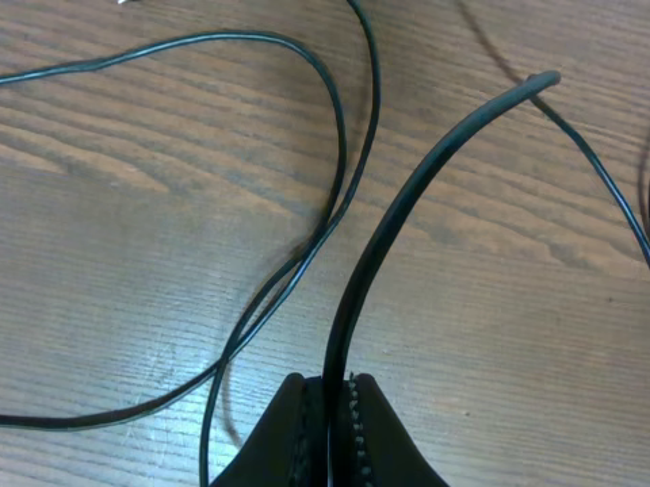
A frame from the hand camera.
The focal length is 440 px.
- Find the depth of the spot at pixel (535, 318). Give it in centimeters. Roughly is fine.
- The spot at pixel (535, 318) sits about 28 cm away.
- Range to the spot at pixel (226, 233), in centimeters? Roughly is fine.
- 26 cm, roughly.
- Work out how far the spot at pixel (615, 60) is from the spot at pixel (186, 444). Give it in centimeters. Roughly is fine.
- approx 36 cm
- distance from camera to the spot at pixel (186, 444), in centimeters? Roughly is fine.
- The spot at pixel (186, 444) sits about 26 cm away.
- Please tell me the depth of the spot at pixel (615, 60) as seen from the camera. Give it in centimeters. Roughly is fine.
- It's 28 cm away.
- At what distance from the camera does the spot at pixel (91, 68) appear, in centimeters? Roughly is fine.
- Approximately 26 cm.
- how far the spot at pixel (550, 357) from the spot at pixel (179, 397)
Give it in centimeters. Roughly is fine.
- Roughly 23 cm.
